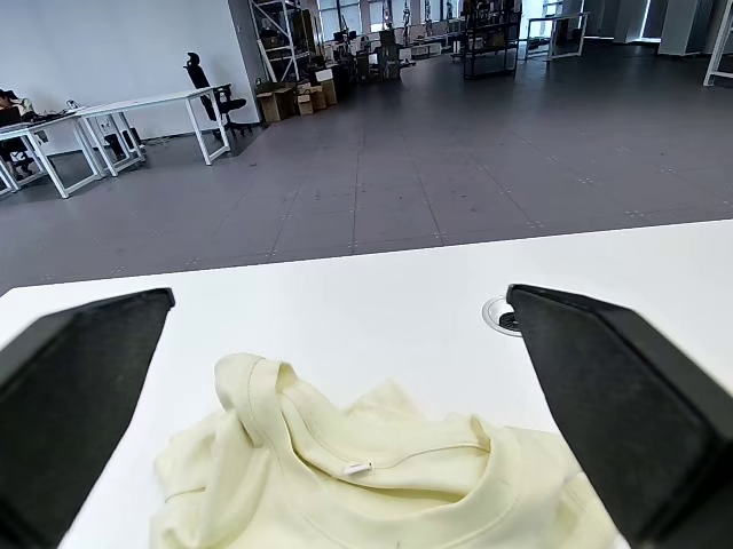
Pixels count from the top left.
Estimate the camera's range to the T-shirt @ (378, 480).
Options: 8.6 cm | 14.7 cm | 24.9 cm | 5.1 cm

24.9 cm

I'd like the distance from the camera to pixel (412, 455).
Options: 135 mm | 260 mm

260 mm

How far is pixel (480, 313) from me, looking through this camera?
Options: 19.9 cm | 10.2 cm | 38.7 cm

38.7 cm

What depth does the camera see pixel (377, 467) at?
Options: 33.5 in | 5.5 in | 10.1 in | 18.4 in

10.1 in

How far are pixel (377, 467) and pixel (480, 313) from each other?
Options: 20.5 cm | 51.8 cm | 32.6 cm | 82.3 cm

20.5 cm

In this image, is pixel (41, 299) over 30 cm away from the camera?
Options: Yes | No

Yes

